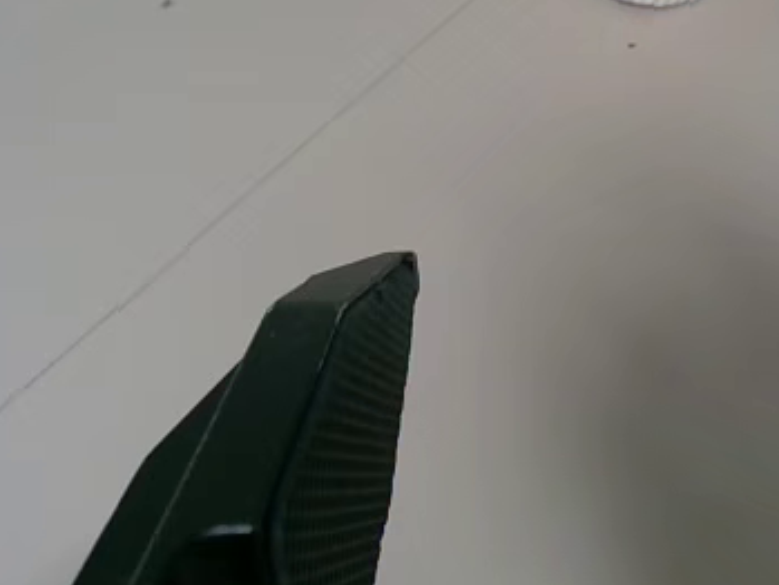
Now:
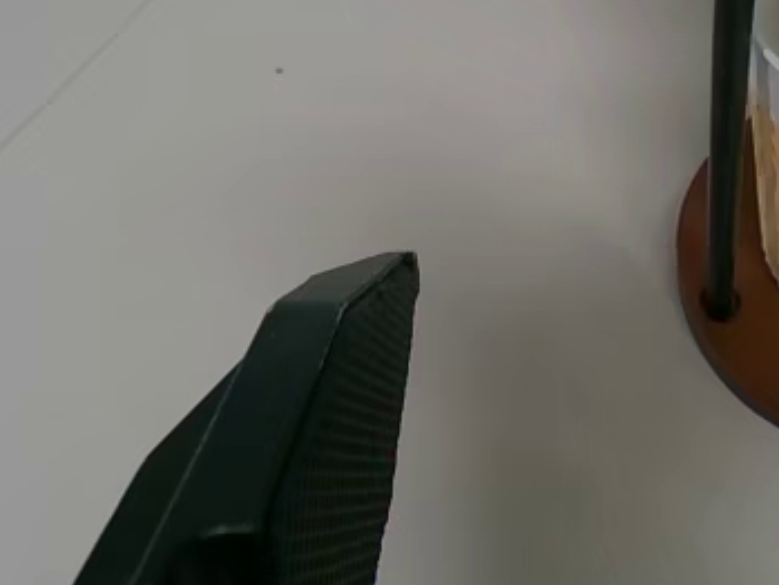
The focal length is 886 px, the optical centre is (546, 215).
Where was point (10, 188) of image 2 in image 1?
[343, 126]
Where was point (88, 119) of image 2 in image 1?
[418, 71]
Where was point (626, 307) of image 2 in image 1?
out of view
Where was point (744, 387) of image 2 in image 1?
out of view
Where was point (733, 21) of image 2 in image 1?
moved
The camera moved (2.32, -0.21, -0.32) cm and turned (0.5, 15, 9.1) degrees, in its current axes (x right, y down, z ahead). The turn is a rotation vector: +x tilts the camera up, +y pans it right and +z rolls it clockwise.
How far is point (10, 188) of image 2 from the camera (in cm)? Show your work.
Match in image 1: (343, 126)
Lens distortion: too large to triangulate
Estimated depth ≈ 30.7 cm
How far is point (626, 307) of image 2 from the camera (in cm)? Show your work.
Match in image 1: out of view, so can't triangulate
Estimated depth ≈ 24.8 cm
